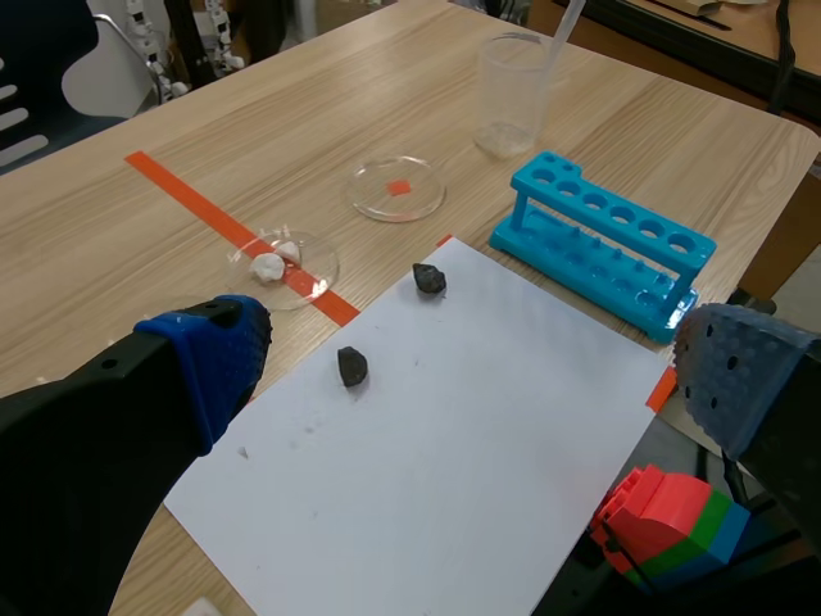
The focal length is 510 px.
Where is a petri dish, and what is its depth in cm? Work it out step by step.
Location: (394, 189)
Opposite edges: (345, 188), (444, 188)
Size in the image = 444 - 345 = 99 px
Physical size ≈ 9.4 cm
Distance from the camera = focal length × physical size / size in the image = 510 × 9.4 / 99 = 48.4 cm
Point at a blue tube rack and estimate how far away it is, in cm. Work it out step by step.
Location: (636, 291)
Opposite edges: (517, 198), (697, 297)
Size in the image = √((697 - 517)² + (297 - 198)²) = 205 px
Physical size ≈ 16.1 cm
Distance from the camera = focal length × physical size / size in the image = 510 × 16.1 / 205 = 40.1 cm
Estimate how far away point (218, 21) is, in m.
1.766
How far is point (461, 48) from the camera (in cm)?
66.9
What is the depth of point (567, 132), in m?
0.550
